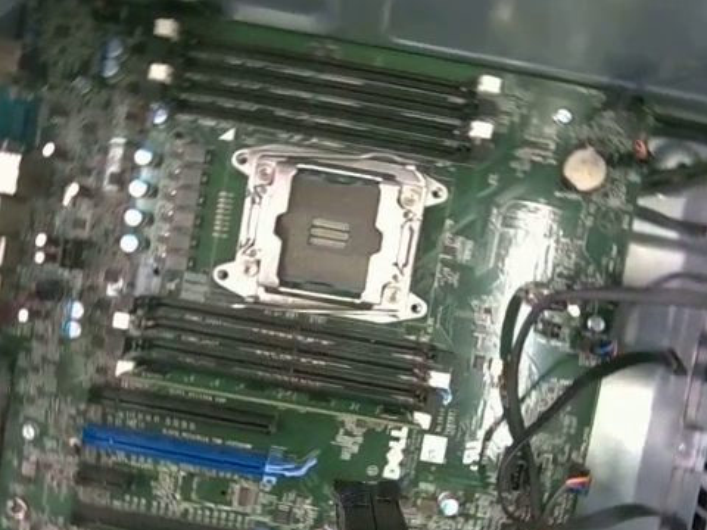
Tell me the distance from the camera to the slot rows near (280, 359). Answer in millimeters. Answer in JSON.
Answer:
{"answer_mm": 278}
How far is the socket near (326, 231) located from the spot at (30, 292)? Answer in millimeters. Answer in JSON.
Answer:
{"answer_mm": 146}
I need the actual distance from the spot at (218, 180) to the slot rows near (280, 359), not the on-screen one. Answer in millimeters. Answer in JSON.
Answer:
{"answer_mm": 91}
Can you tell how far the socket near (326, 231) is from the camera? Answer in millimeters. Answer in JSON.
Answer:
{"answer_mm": 277}
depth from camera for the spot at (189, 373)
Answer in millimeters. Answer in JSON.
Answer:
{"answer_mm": 278}
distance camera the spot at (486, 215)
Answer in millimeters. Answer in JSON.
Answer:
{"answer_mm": 281}
